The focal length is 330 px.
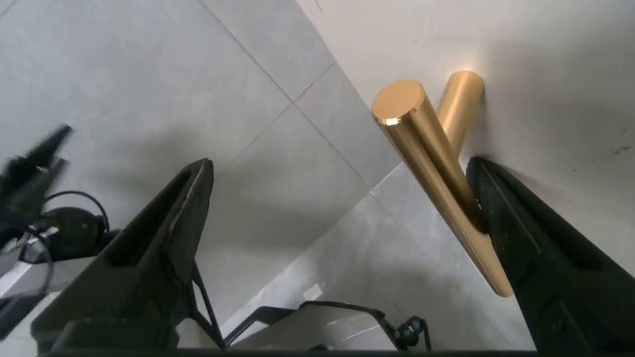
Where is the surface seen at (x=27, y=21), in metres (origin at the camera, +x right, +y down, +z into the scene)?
(-0.392, -0.211, 0.437)

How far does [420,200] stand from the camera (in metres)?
0.847

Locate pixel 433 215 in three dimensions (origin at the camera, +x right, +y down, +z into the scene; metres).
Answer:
(0.295, 0.099, 0.815)

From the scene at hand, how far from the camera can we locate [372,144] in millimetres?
787

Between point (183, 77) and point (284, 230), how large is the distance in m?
0.473

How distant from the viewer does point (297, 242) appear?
3.010 ft

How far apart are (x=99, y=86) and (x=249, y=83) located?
23.8 centimetres

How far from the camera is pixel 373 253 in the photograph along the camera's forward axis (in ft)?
2.794

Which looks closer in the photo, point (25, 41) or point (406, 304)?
point (25, 41)

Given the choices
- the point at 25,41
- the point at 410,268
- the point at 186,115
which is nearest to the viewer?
the point at 25,41

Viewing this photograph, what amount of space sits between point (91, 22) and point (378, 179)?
2.231ft

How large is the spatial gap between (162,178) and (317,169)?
0.337 metres

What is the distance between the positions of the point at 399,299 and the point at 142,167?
627 millimetres

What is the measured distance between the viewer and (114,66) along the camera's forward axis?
502 millimetres

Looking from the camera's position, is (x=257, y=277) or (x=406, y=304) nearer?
(x=406, y=304)

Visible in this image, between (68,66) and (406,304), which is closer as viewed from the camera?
(68,66)

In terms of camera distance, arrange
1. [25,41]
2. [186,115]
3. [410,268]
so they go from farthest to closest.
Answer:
[410,268] → [186,115] → [25,41]

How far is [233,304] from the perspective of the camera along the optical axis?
0.994 m

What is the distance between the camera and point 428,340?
2.100 feet

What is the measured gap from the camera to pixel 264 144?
68.2 cm

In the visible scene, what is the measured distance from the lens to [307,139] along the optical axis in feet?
2.338

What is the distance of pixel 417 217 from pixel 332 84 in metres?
0.408

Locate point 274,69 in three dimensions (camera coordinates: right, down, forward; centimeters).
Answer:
(-7.6, -19.5, 59.1)
